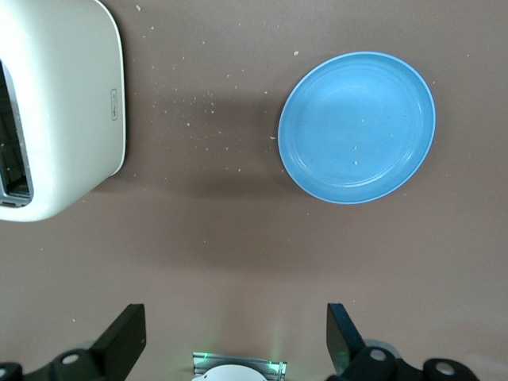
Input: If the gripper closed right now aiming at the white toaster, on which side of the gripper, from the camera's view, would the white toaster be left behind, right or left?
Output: left
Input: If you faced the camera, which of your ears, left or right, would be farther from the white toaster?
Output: left
